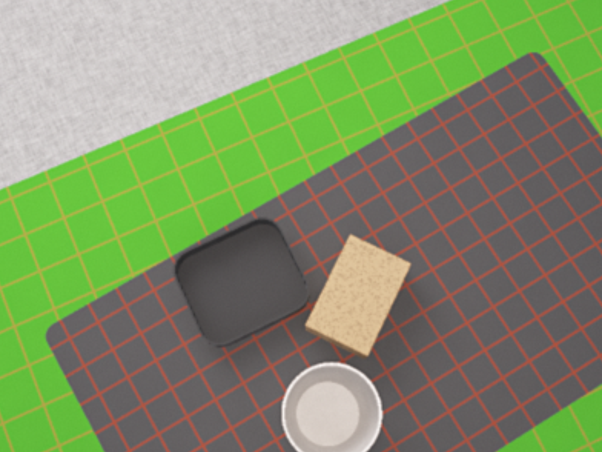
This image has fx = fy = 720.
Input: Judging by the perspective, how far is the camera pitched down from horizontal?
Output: roughly 75 deg
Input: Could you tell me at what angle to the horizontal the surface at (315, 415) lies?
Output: roughly 0 deg
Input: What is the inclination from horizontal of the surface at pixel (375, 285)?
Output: roughly 0 deg
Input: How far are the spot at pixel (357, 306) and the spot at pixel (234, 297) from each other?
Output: roughly 127 millimetres
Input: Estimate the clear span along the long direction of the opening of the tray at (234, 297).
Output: roughly 113 millimetres
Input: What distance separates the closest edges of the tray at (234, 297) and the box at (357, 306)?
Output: roughly 10 millimetres
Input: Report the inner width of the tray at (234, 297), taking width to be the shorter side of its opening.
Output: roughly 98 millimetres
